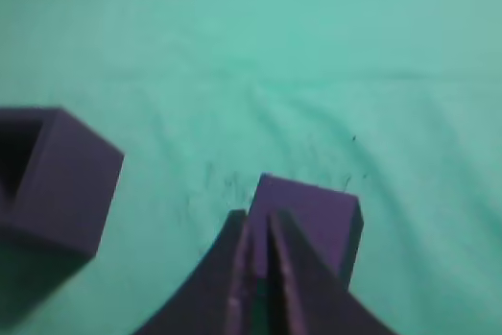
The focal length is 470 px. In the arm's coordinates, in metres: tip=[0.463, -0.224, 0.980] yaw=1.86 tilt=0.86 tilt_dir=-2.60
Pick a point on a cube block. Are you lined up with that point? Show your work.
Cube block: pixel (309, 211)
Going straight down, the gripper lands at: (324, 252)
Gap right in the picture ≈ -0.007 m
Gap up in the picture ≈ 0.020 m
Picture right, in the arm's axes = (cos(yaw), sin(yaw)) = (cos(1.86), sin(1.86)) = (-0.285, 0.958)
Picture up, in the arm's axes = (-sin(yaw), cos(yaw)) = (-0.958, -0.285)
Move = gap right × picture right + gap up × picture up = -0.007 × (-0.285, 0.958) + 0.020 × (-0.958, -0.285) = (-0.017, -0.012) m
New position = tip + move = (0.463, -0.224) + (-0.017, -0.012) = (0.446, -0.236) m
Distance to move = √((-0.017)² + (-0.012)²) = 0.021 m
Lined up (within 0.02 m)? 0.021 ≥ 0.02, so no
